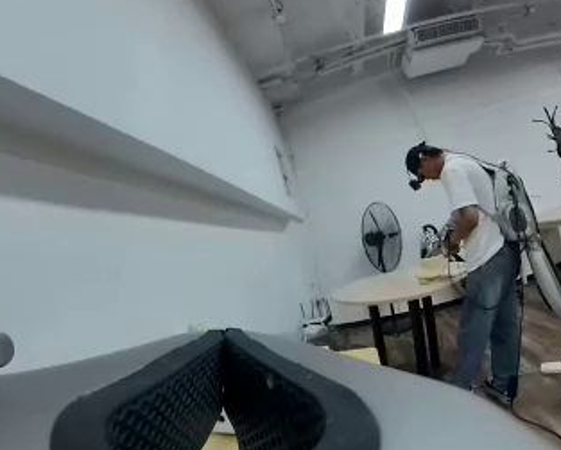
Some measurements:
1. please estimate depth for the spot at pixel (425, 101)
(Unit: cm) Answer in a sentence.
In camera coordinates, the spot at pixel (425, 101) has a depth of 310.6 cm.
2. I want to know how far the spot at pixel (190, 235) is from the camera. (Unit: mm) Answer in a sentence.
The estimated depth of the spot at pixel (190, 235) from the camera is 1053 mm.
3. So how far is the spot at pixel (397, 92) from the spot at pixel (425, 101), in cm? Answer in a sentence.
A string stretched from the spot at pixel (397, 92) to the spot at pixel (425, 101) would measure 37.2 cm.
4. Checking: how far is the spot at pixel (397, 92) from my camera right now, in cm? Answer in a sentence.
Measured from the camera, the spot at pixel (397, 92) is 319.6 cm away.
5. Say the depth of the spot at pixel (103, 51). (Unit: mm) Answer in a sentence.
Seen from the camera, the spot at pixel (103, 51) lies at a depth of 497 mm.
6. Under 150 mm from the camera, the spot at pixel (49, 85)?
no
